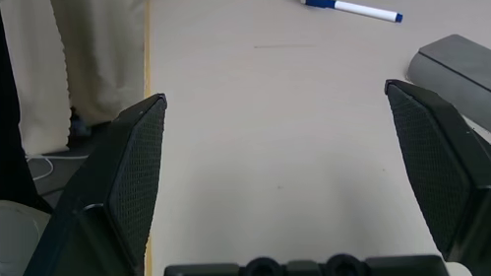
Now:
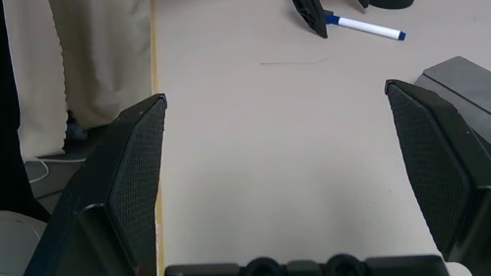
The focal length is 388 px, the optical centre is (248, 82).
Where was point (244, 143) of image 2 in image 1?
[237, 125]
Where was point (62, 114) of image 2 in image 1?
[65, 112]
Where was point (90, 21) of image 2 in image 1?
[90, 17]
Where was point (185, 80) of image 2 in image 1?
[179, 65]
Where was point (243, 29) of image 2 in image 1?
[238, 15]
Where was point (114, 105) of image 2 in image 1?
[117, 102]
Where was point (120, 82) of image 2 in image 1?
[122, 78]
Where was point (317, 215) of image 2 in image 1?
[310, 193]
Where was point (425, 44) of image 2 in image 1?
[423, 26]
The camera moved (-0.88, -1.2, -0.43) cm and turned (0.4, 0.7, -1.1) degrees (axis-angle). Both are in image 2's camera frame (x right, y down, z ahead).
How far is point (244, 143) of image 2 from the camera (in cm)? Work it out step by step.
In image 1: (237, 125)
Lens distortion: small
With the camera's turn undone = (237, 125) rotated by (-0.4, -0.7, 1.1) degrees = (231, 127)
Parallax in y = 127 - 143 = -16 px
Pixels from centre = 127 - 82 = 45 px
Depth = (focal length * move down - pixels from centre * move ahead) / parallax = (388 * (-1.2) - 45 * (-0.43)) / (-16) = (-465.6 - (-19.35)) / (-16) = -446.25 / (-16) = 27.9 cm
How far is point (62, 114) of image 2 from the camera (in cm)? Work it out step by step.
In image 1: (65, 112)
Lens distortion: small
With the camera's turn undone = (65, 112) rotated by (-0.4, -0.7, 1.1) degrees = (58, 111)
Parallax in x = 58 - 62 = -4 px, too small to triangulate
Estimated depth ≈ 126.8 cm
